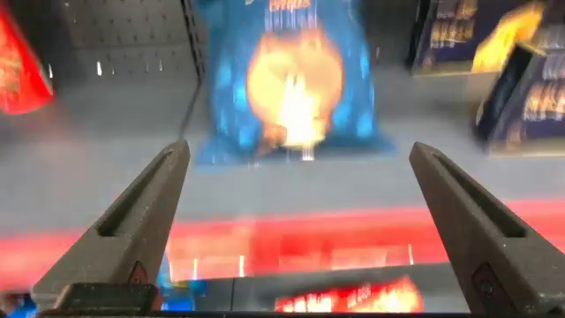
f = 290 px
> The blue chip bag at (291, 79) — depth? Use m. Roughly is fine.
0.25 metres.
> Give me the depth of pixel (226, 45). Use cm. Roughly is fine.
25 centimetres.
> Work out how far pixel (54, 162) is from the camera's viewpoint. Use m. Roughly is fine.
0.31 metres.
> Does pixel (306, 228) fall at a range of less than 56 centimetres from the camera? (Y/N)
Y.
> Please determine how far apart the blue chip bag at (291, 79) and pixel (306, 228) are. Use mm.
128 millimetres.
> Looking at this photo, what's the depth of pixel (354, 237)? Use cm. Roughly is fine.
24 centimetres.
